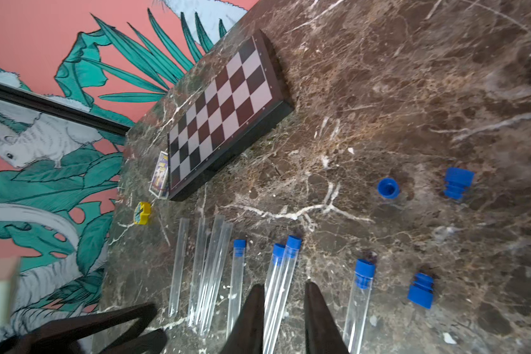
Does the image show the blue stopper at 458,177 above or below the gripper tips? Above
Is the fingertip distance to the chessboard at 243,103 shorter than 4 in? Nope
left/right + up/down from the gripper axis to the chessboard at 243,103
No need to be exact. 2 in left / 1 in up
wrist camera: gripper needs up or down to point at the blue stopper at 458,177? Up
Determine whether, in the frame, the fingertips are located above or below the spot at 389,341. Above
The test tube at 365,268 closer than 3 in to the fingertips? Nope
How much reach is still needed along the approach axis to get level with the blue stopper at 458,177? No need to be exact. 3 in
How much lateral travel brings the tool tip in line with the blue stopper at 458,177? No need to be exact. 5 in right
